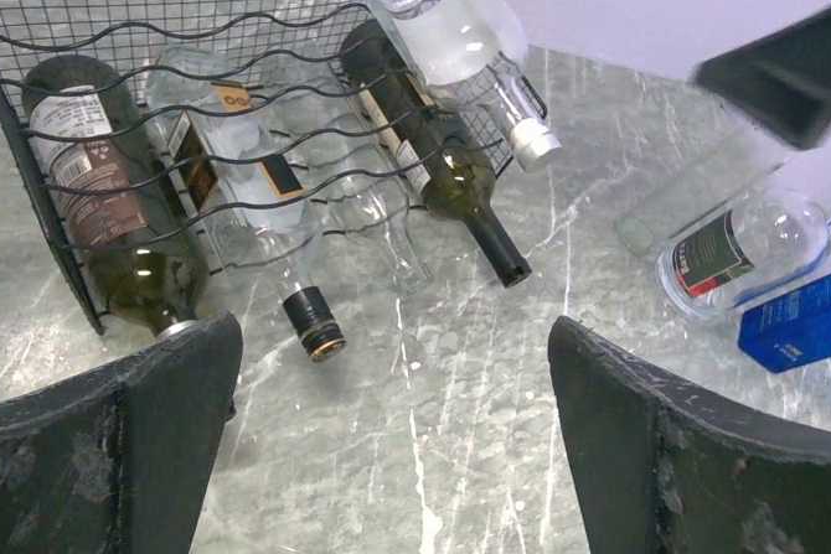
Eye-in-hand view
left or right to line up w/ the wine bottle near 279,231?
Answer:
left
If we only count the gripper's forward direction, how far is the wine bottle near 279,231 from the fingertips? Roughly is fine.
Answer:
about 18 cm
